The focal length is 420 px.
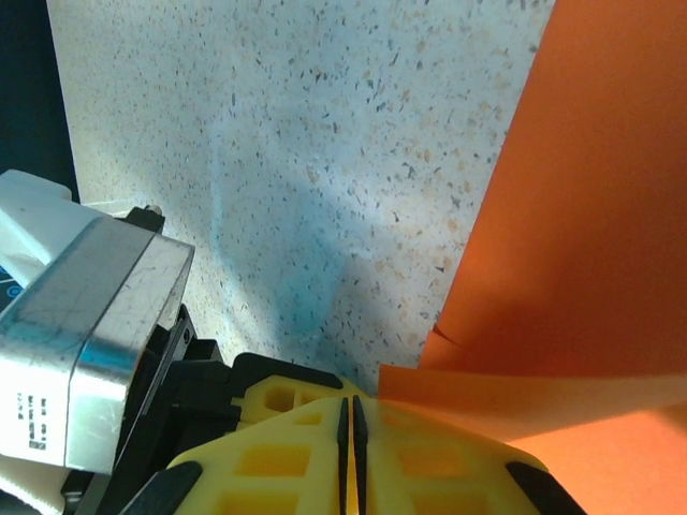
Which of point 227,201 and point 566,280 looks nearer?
point 566,280

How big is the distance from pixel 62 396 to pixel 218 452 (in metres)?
0.033

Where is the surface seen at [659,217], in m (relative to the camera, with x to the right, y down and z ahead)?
(0.061, -0.009, 0.081)

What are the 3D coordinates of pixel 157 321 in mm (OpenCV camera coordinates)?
(-37, 12, 82)

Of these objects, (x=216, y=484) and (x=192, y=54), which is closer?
(x=216, y=484)

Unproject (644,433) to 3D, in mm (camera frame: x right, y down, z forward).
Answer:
(67, 38, 93)

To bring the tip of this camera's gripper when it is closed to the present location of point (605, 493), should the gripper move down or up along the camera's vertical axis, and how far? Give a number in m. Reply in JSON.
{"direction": "down", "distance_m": 0.022}

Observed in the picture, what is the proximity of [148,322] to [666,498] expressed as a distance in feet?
0.383

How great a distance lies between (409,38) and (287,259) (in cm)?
10.3

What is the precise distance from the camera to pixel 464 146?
0.109 metres

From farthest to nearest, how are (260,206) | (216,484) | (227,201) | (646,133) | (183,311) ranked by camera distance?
(227,201)
(260,206)
(183,311)
(646,133)
(216,484)

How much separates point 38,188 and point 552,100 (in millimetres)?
122

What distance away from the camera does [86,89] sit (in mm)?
385

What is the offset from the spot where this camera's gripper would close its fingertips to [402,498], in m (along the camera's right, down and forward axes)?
(0.006, -0.004, -0.038)

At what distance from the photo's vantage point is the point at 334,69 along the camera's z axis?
0.138 metres

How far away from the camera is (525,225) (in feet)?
0.334

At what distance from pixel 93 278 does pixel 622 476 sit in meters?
0.126

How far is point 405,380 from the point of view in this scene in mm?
142

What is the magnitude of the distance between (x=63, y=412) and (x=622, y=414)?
117 millimetres

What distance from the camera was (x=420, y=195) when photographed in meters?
0.123

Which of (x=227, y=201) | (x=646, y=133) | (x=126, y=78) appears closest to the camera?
(x=646, y=133)

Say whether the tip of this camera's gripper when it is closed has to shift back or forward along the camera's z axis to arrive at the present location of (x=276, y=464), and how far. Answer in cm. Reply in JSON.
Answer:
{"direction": "back", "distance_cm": 2.1}

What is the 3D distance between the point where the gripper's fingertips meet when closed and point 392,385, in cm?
5.4

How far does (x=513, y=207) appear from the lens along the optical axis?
0.338 ft

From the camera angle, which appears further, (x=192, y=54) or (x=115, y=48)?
(x=115, y=48)

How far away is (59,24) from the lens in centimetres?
40.4

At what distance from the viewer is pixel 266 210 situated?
19.0 centimetres
